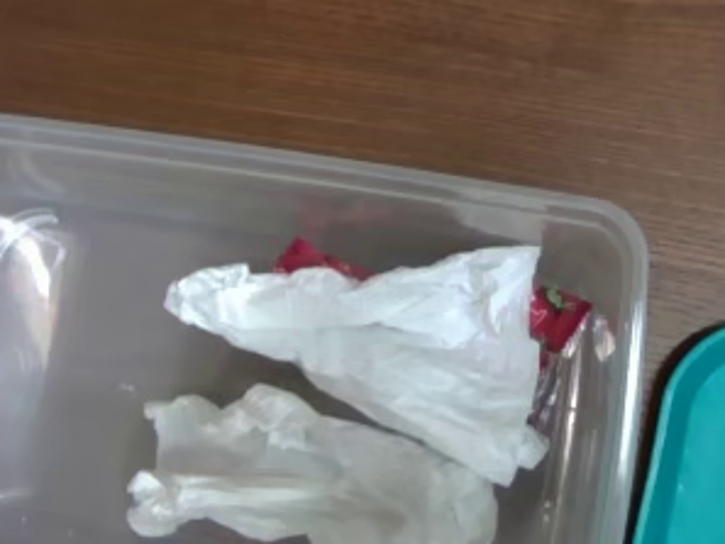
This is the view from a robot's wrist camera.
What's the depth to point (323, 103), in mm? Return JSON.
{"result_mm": 396}

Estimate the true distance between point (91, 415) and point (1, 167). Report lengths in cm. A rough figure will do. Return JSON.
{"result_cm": 12}

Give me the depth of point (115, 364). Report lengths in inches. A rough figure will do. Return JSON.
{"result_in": 15}

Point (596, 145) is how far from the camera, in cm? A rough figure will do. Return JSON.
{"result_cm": 36}

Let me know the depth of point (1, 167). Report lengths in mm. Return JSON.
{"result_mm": 351}

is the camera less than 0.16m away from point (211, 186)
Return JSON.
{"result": false}

